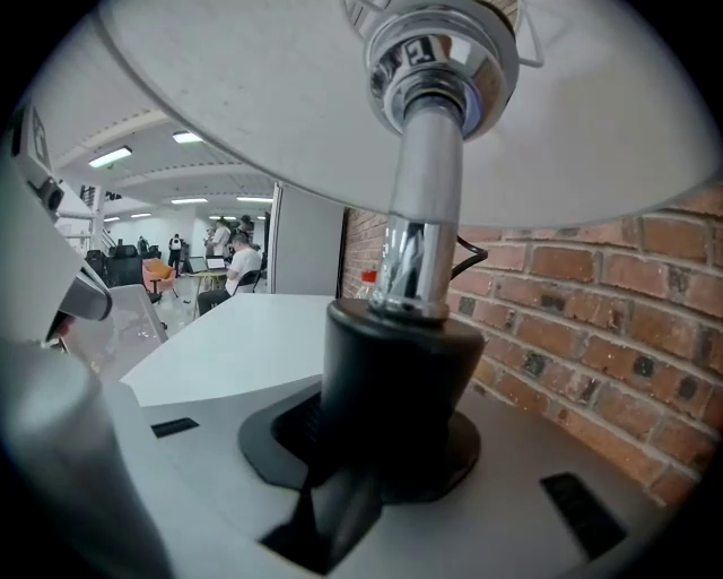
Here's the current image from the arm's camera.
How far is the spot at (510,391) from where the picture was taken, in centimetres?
23.0 centimetres
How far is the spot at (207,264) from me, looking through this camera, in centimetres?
184.3 centimetres
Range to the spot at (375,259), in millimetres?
840 millimetres
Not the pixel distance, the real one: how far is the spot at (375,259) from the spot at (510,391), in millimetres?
729 millimetres
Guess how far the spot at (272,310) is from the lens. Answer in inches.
28.2 inches
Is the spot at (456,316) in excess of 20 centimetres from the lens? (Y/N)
Y
